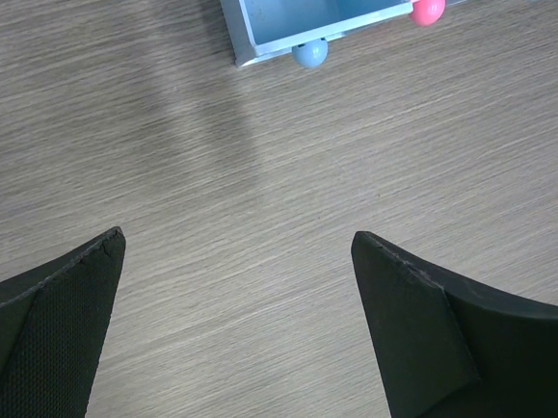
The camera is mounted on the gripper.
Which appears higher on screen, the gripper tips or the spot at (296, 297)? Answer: The gripper tips
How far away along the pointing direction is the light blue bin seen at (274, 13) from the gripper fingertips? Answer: Around 14.5 cm
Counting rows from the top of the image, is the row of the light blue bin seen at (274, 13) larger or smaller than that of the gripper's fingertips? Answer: Smaller
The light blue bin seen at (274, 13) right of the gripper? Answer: Yes
